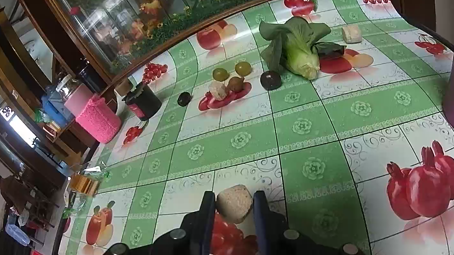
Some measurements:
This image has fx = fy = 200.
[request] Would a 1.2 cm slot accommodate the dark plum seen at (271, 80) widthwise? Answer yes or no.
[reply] No.
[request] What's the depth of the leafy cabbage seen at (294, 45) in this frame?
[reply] 22.2 cm.
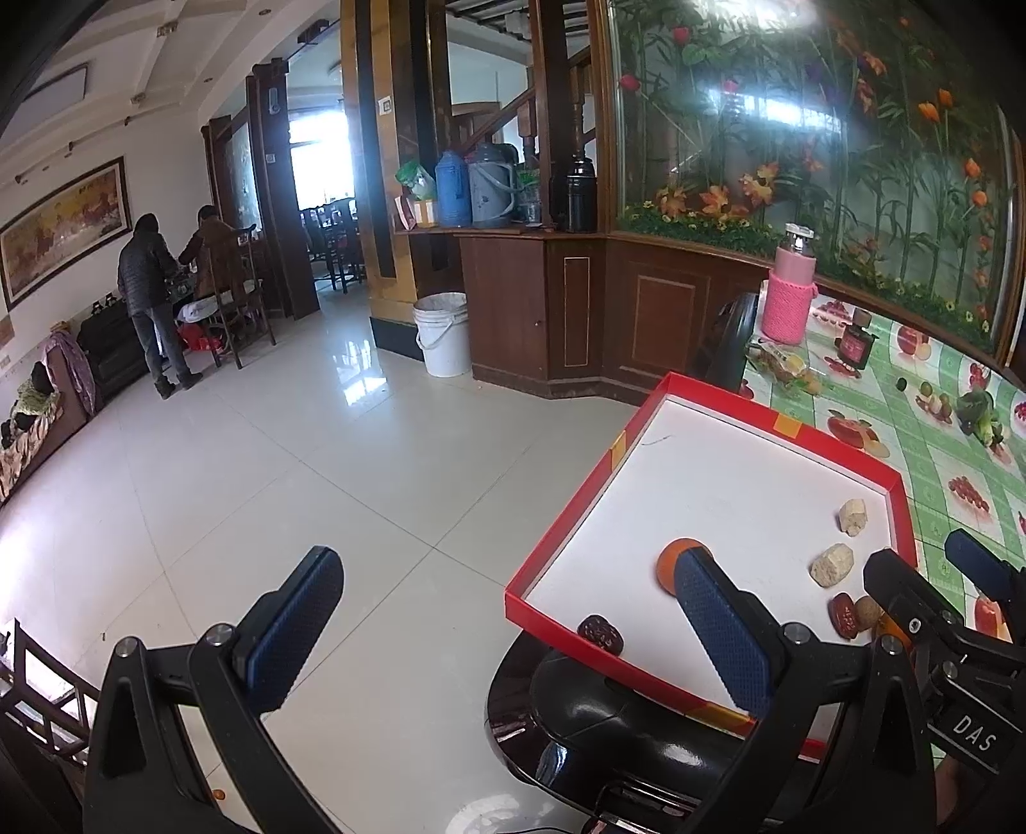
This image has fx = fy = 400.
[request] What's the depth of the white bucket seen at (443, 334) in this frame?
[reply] 184.5 cm.
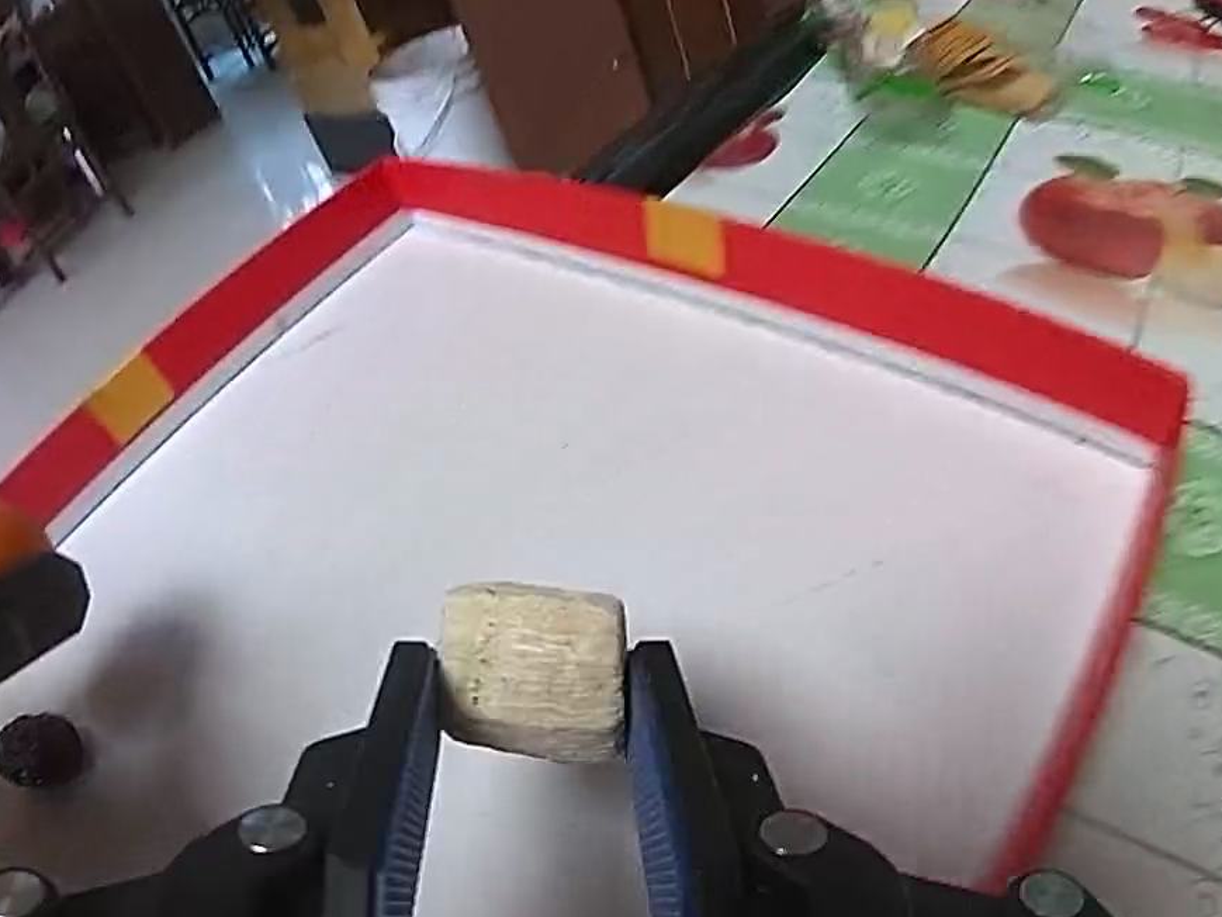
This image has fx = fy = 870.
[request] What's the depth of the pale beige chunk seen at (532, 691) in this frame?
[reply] 11.5 cm.
